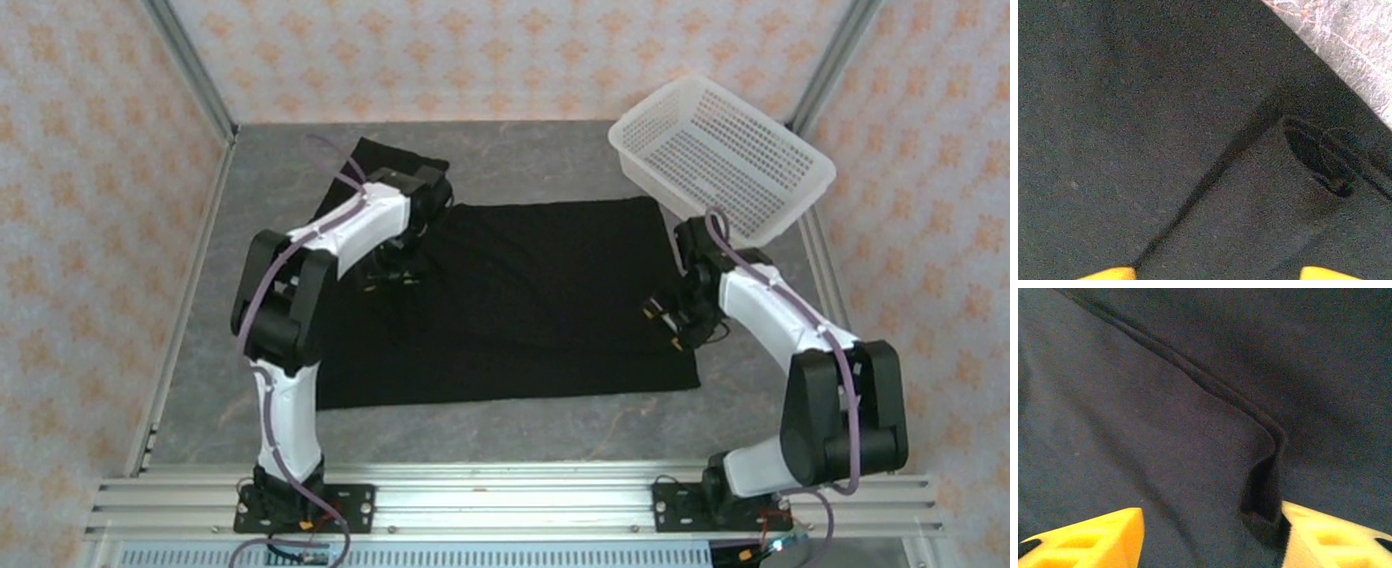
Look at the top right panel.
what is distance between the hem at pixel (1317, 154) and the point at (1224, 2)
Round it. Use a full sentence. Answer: distance from the hem at pixel (1317, 154) to the point at (1224, 2) is roughly 6 centimetres
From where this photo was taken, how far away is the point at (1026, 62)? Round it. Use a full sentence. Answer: The camera is separated from the point at (1026, 62) by 14 centimetres.
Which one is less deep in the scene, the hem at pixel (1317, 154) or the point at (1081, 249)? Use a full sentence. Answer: When the hem at pixel (1317, 154) and the point at (1081, 249) are compared by distance to the camera, the closer is the hem at pixel (1317, 154).
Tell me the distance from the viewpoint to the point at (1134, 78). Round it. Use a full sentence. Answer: The point at (1134, 78) has a depth from the camera of 13 centimetres.
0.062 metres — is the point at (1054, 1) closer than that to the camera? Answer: No.
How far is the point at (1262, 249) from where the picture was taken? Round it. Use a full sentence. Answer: Looking through the camera, the point at (1262, 249) is about 14 centimetres away.
